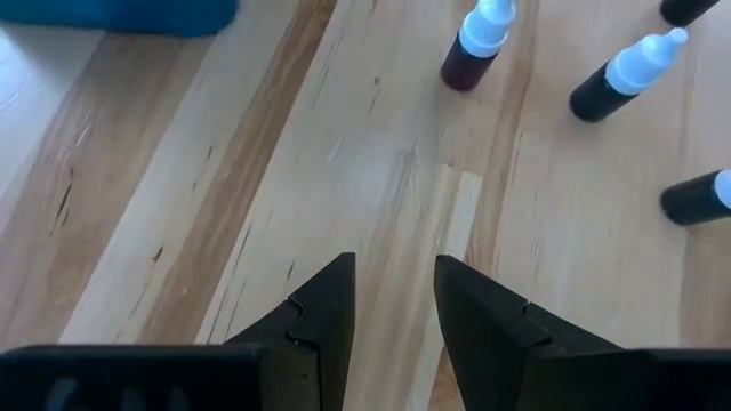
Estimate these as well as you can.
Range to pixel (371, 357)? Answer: In this image, the depth of pixel (371, 357) is roughly 14.2 centimeters.
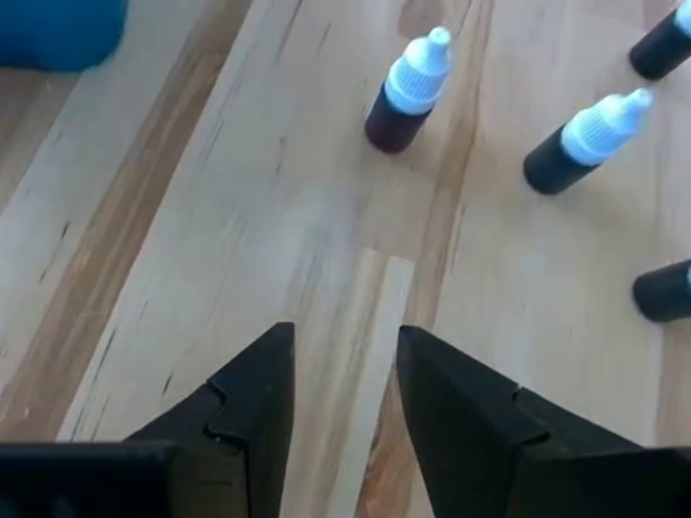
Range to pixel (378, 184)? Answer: In this image, the depth of pixel (378, 184) is roughly 18.1 centimeters.
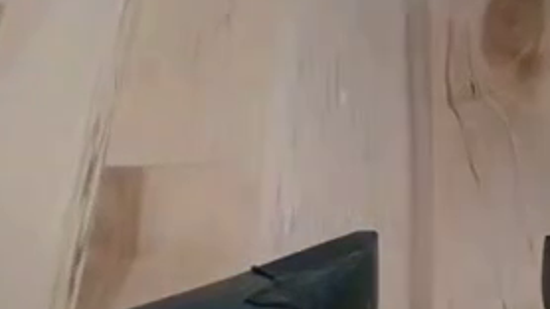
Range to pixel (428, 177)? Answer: In this image, the depth of pixel (428, 177) is roughly 15.2 centimeters.
